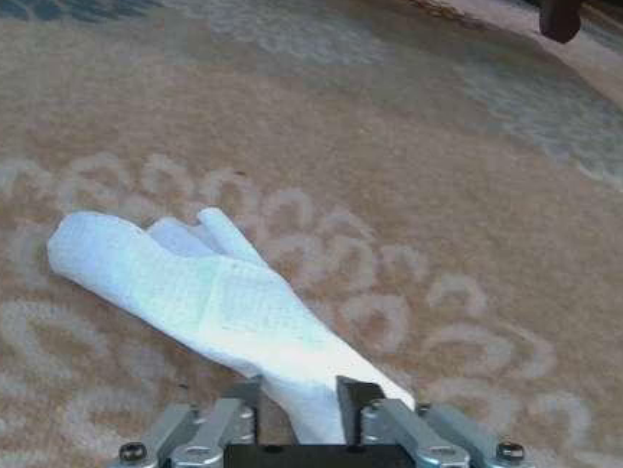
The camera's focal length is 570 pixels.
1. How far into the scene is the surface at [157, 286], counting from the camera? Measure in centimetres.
I'd say 25.9 centimetres.
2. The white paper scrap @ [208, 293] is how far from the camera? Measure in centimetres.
Roughly 26.1 centimetres from the viewpoint.
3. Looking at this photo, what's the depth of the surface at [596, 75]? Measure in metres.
The depth is 1.172 metres.
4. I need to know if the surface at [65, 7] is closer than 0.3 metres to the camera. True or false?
False
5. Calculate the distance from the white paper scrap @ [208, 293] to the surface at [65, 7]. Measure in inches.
Looks like 17.1 inches.
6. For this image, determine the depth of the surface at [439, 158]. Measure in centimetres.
The camera is 55.5 centimetres from the surface at [439, 158].
